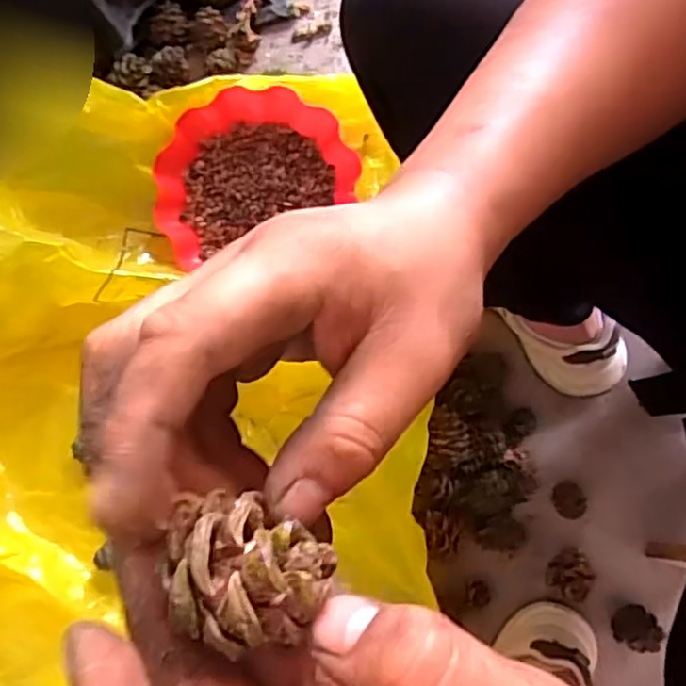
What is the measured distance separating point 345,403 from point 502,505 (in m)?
0.583

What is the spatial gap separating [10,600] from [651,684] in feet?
2.260

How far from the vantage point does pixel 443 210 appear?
0.753 ft

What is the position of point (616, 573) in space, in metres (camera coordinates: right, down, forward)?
(0.297, 0.250, 0.740)

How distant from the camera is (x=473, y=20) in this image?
1.352 ft

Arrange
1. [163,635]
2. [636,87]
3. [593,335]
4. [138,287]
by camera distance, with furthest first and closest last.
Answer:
[138,287] → [593,335] → [636,87] → [163,635]

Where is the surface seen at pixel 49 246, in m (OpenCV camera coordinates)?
(-0.310, -0.102, 0.722)

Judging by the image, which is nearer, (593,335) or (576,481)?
(593,335)

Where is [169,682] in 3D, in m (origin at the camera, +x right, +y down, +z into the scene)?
(-0.044, 0.086, 0.172)

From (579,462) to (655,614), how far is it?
0.172 m

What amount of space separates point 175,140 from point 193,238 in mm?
115

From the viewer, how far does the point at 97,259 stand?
0.772 meters

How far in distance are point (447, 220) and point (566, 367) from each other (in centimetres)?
55.1

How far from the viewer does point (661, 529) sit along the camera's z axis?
2.497 feet

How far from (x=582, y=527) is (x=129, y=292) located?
0.569 m

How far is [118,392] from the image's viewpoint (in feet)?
0.531

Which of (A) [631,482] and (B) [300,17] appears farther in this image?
(B) [300,17]

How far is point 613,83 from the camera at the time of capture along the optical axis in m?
0.282

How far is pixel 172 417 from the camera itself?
15.9 cm

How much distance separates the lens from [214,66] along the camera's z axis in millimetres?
874

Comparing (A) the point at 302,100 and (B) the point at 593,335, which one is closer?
(B) the point at 593,335

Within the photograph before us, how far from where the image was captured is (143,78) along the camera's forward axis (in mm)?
837

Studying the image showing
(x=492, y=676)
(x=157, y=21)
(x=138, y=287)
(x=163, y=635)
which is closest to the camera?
(x=492, y=676)
